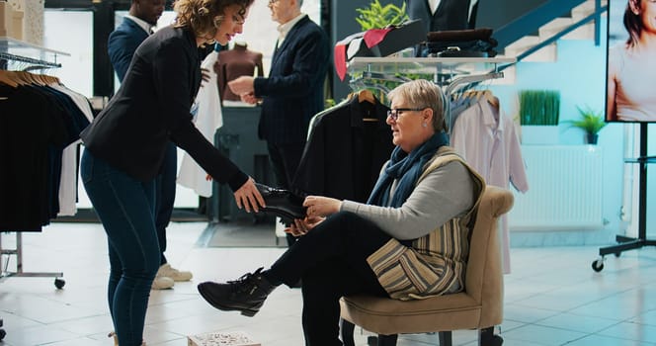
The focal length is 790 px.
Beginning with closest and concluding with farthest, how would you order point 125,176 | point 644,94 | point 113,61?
point 125,176 → point 113,61 → point 644,94

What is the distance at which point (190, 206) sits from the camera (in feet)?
26.5

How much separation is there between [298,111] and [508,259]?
1.45 meters

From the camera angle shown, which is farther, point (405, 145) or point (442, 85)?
point (442, 85)

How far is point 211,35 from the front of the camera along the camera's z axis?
2.52 meters

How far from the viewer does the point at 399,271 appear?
2455mm

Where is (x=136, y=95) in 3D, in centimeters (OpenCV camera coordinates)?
(-58, -24, 242)

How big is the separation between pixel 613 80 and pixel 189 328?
3.58 m

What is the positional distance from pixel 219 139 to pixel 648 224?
3931mm

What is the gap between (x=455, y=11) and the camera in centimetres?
387

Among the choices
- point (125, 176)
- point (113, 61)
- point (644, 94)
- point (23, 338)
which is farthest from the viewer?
point (644, 94)

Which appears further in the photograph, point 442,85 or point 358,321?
point 442,85

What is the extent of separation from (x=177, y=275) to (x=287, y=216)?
224cm

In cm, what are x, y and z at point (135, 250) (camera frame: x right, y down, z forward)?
(-60, 24, 247)

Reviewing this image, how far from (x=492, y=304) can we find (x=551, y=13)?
180 inches

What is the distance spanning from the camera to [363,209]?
8.38 ft

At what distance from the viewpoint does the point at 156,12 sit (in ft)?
13.6

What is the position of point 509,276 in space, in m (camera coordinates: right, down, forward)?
(1.16, 0.66, 5.07)

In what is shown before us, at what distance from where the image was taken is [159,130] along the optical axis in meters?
2.46

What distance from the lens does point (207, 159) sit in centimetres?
242

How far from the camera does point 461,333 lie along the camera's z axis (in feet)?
11.7

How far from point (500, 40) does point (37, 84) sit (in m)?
3.77
